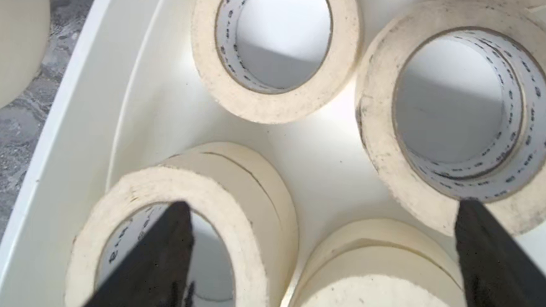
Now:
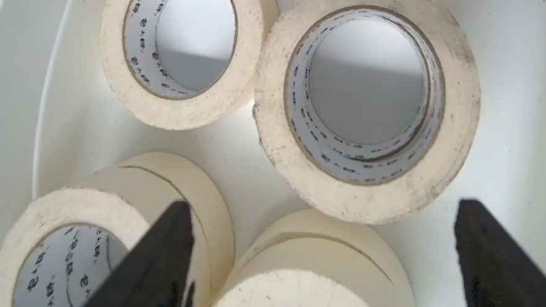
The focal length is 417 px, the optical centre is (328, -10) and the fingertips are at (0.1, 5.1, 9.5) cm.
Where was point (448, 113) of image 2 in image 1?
out of view
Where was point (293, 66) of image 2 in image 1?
[399, 76]
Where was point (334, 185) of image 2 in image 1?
[438, 199]
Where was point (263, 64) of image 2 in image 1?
[370, 70]
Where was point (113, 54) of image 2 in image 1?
[204, 40]
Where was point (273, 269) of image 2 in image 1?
[368, 273]
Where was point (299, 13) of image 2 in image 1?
[413, 26]
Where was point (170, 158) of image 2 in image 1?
[243, 150]
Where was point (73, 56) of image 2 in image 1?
[163, 36]
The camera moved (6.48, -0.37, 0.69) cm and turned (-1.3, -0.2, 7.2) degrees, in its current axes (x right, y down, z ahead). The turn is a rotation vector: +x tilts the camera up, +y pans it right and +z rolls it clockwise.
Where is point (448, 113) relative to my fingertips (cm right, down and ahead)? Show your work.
Match in image 1: out of view, so can't triangulate
Estimated depth ≈ 20.1 cm
Right of the camera ≈ 5.8 cm
Down from the camera ≈ 5.6 cm
Offset = (right, down, depth) − fingertips = (5.8, 5.6, 20.1) − (0.1, 5.1, 9.5) = (5.7, 0.5, 10.6) cm
Would the fingertips close on that exact spot? no
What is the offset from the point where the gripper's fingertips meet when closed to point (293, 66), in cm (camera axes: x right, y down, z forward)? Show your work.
Match in image 1: (399, 76)
Lens distortion: small
Without the rotation = (399, 76) rotated by (1.3, 0.2, -7.2) degrees = (410, 57)
Parallax in x = 410 − 293 = 117 px
Pixels from centre = 410 − 328 = 82 px
Depth = (focal length × move right − pixels from centre × move ahead) / parallax = (417 × 6.48 − 82 × 0.69) / 117 = (2702.16 − 56.58) / 117 = 2645.58 / 117 = 22.6 cm
Right of the camera ≈ -1.9 cm
Down from the camera ≈ 3.8 cm
Offset = (right, down, depth) − fingertips = (-1.9, 3.8, 22.6) − (0.1, 5.1, 9.5) = (-2.0, -1.3, 13.1) cm
Would the fingertips close on that exact spot? no
